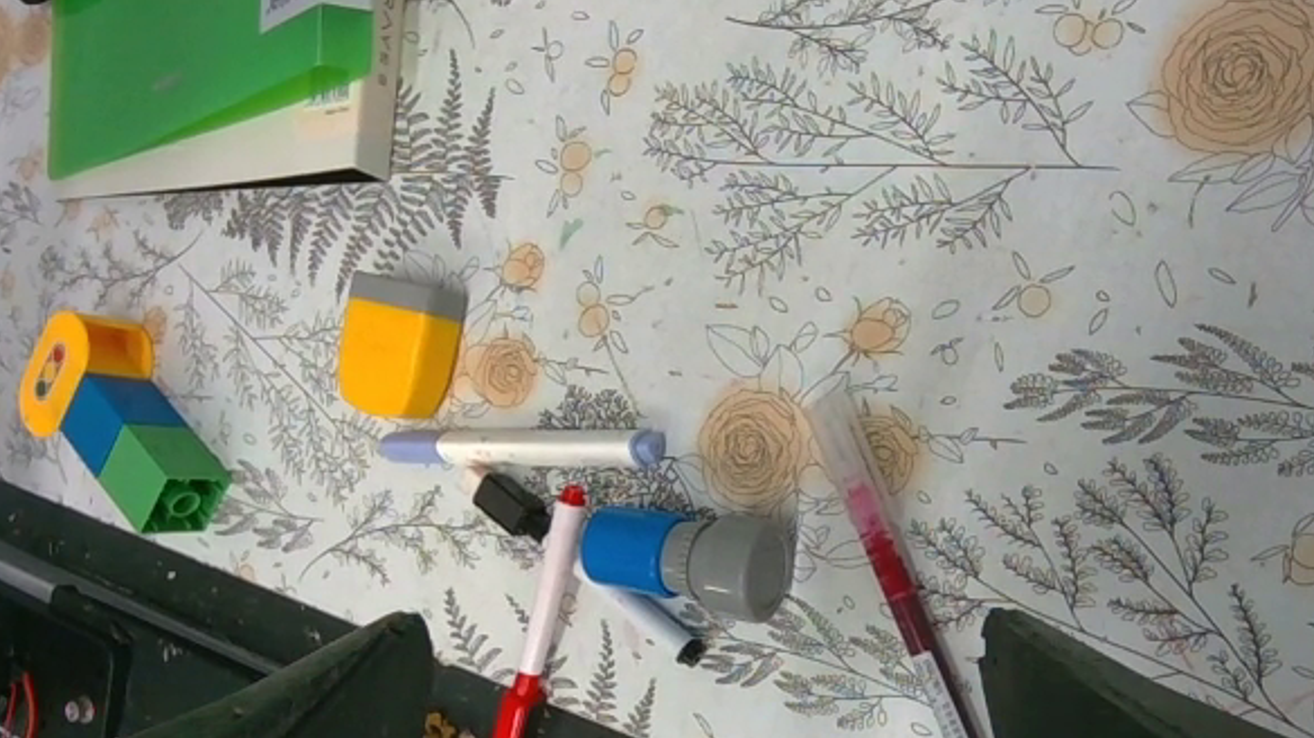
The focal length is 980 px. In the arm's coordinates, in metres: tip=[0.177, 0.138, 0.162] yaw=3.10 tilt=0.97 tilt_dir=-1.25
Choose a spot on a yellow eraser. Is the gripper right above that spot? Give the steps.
Yellow eraser: at (403, 318)
Spot straight below the gripper: (954, 576)
Error right in the image ~ -0.197 m
Error up in the image ~ 0.093 m
Image right, in the arm's axes = (cos(yaw), sin(yaw)) = (cos(3.10), sin(3.10)) = (-0.999, 0.042)
Image up, in the arm's axes = (-sin(yaw), cos(yaw)) = (-0.042, -0.999)
Move = error right * image right + error up * image up = -0.197 * (-0.999, 0.042) + 0.093 * (-0.042, -0.999) = (0.193, -0.101) m
Target = tip + move = (0.177, 0.138) + (0.193, -0.101) = (0.370, 0.037) m
Distance to move = sqrt(0.193**2 + (-0.101)**2) = 0.218 m
Lined up (within 0.02 m)? 0.218 >= 0.02, so no
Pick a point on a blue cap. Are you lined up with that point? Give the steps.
Blue cap: at (403, 446)
Spot straight below the gripper: (954, 576)
Error right in the image ~ -0.208 m
Error up in the image ~ 0.046 m
Image right, in the arm's axes = (cos(yaw), sin(yaw)) = (cos(3.10), sin(3.10)) = (-0.999, 0.042)
Image up, in the arm's axes = (-sin(yaw), cos(yaw)) = (-0.042, -0.999)
Move = error right * image right + error up * image up = -0.208 * (-0.999, 0.042) + 0.046 * (-0.042, -0.999) = (0.206, -0.055) m
Target = tip + move = (0.177, 0.138) + (0.206, -0.055) = (0.383, 0.083) m
Distance to move = sqrt(0.206**2 + (-0.055)**2) = 0.213 m
Lined up (within 0.02 m)? 0.213 >= 0.02, so no
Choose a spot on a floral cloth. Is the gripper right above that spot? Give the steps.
Floral cloth: at (1193, 228)
Spot straight below the gripper: (954, 576)
Error right in the image ~ 0.066 m
Error up in the image ~ 0.096 m
Image right, in the arm's axes = (cos(yaw), sin(yaw)) = (cos(3.10), sin(3.10)) = (-0.999, 0.042)
Image up, in the arm's axes = (-sin(yaw), cos(yaw)) = (-0.042, -0.999)
Move = error right * image right + error up * image up = 0.066 * (-0.999, 0.042) + 0.096 * (-0.042, -0.999) = (-0.070, -0.093) m
Target = tip + move = (0.177, 0.138) + (-0.070, -0.093) = (0.107, 0.045) m
Distance to move = sqrt((-0.070)**2 + (-0.093)**2) = 0.116 m
Lined up (within 0.02 m)? 0.116 >= 0.02, so no
